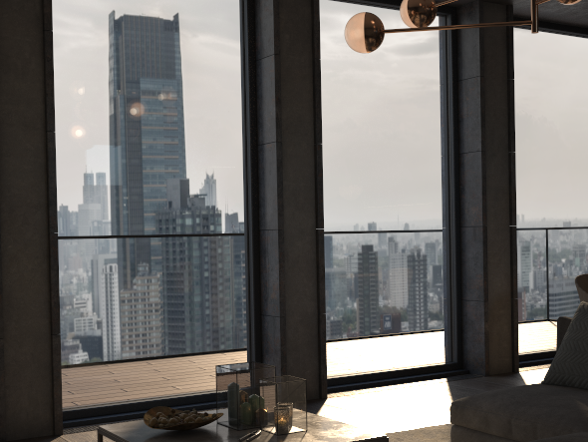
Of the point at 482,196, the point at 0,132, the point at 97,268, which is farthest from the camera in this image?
the point at 482,196

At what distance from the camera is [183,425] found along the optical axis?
3.65 metres

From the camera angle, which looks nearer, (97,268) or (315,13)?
(97,268)

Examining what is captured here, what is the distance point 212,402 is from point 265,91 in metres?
2.18

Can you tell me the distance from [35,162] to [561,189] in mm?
4836

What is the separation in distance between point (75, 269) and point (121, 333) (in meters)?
0.52

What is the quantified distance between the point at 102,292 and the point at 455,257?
9.90 feet

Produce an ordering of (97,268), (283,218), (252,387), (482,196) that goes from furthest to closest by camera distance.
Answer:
(482,196), (283,218), (97,268), (252,387)

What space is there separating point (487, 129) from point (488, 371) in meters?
1.95

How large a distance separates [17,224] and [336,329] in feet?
8.47

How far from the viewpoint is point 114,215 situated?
5721 mm

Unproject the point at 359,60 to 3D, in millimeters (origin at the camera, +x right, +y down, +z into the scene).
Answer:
(500, -1229, 6810)

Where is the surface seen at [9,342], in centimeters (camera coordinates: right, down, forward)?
(-165, 71, 507)

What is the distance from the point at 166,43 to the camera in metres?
5.96

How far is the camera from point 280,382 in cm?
385

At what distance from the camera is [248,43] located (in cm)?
625

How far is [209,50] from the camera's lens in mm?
6127

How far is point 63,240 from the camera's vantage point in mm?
5537

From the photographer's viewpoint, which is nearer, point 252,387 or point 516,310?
point 252,387

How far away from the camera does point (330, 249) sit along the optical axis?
6.62 metres

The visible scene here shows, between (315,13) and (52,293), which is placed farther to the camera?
(315,13)

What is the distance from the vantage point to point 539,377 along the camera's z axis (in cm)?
694

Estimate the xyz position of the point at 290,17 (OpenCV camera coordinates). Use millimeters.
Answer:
(-25, -1410, 6169)
